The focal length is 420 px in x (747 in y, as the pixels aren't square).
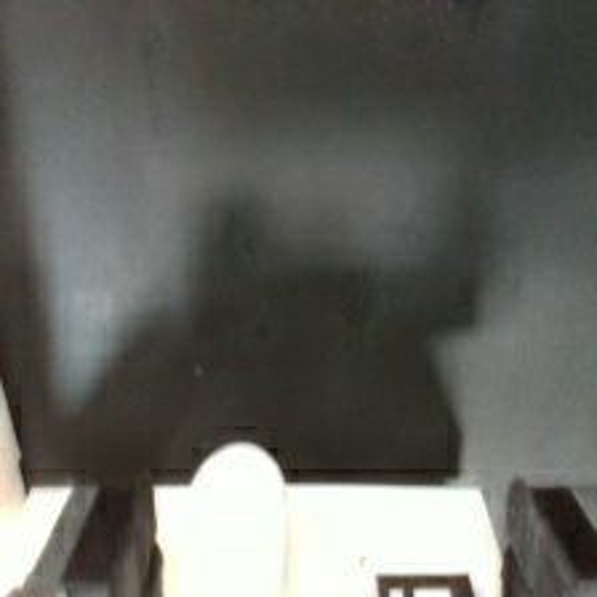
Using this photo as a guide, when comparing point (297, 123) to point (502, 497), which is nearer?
point (297, 123)

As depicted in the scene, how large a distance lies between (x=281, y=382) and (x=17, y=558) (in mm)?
65

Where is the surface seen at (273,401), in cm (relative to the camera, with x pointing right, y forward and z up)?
(-0.7, 10.6, -1.5)

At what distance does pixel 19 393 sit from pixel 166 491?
39 millimetres

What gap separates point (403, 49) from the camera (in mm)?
87

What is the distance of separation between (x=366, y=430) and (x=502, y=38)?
0.193 feet

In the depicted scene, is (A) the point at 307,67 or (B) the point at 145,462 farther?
(B) the point at 145,462

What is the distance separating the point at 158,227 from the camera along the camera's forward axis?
0.316 feet

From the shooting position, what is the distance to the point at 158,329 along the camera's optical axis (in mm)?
102

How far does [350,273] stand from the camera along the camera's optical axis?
0.10 m

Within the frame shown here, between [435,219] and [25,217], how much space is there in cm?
9.3

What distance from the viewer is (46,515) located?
108 mm

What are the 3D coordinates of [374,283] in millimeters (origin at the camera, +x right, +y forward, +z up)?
(17, 99, 1)

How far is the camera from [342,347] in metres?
0.10

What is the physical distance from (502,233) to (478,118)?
0.02 m

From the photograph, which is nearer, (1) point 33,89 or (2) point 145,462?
(1) point 33,89

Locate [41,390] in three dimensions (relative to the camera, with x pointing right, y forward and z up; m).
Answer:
(-0.066, 0.106, -0.014)

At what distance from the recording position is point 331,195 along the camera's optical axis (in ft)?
0.31

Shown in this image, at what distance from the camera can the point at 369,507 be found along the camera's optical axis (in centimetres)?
10.1

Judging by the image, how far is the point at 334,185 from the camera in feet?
0.31
